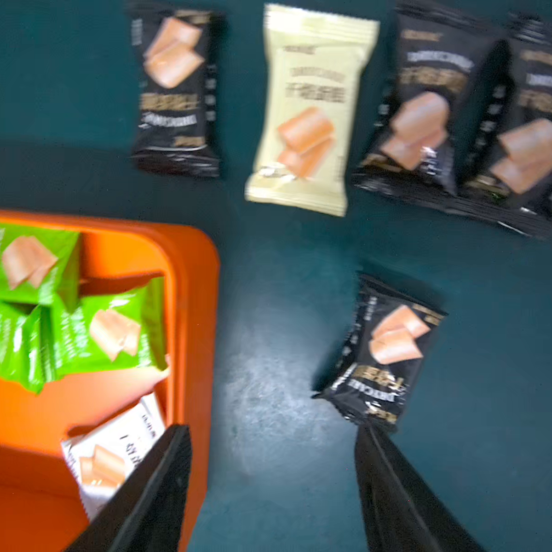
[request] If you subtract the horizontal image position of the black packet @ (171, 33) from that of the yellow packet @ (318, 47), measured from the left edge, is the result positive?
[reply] Yes
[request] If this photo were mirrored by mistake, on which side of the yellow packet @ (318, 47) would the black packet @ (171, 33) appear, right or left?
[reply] Right
